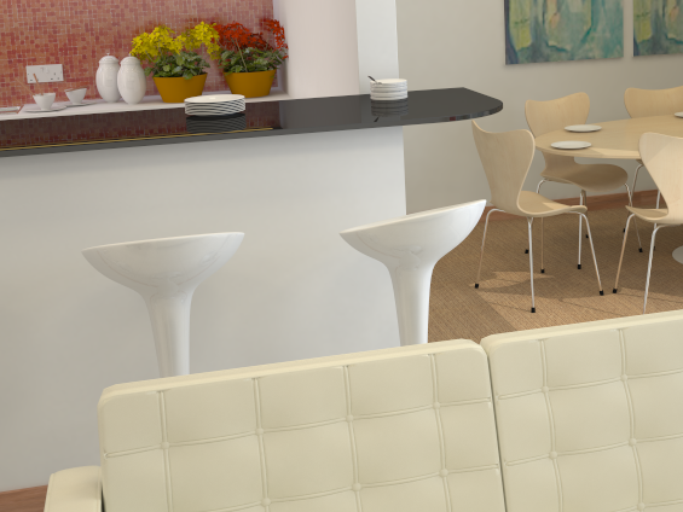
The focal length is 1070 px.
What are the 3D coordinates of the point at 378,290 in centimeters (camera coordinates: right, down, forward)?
(13, 12, 368)

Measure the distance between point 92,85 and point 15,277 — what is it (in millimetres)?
3129

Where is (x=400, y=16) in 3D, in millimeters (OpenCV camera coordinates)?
(367, -1498, 6580)

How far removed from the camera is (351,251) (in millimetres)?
3629

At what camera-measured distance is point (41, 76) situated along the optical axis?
20.6ft

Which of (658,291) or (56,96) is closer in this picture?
(658,291)

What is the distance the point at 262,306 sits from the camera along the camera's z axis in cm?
362

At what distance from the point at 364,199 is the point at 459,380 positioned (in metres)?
1.43

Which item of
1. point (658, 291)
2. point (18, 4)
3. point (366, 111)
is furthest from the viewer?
point (18, 4)

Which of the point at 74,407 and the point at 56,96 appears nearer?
the point at 74,407

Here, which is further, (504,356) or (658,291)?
(658,291)

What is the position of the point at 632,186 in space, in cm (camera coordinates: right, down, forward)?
(179, -42, 647)

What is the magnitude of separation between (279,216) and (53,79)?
3.23 m

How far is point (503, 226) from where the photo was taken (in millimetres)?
6891

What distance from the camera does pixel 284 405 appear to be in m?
2.18

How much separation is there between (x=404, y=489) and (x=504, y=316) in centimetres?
308

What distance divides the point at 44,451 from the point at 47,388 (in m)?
0.21

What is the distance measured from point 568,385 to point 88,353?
1.80 meters

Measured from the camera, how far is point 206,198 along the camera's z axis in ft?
11.4

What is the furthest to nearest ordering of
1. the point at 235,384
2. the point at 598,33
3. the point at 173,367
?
the point at 598,33 → the point at 173,367 → the point at 235,384

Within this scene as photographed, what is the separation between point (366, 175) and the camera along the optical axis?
3571 mm

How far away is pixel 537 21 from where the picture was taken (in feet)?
22.1

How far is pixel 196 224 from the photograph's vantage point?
350 cm
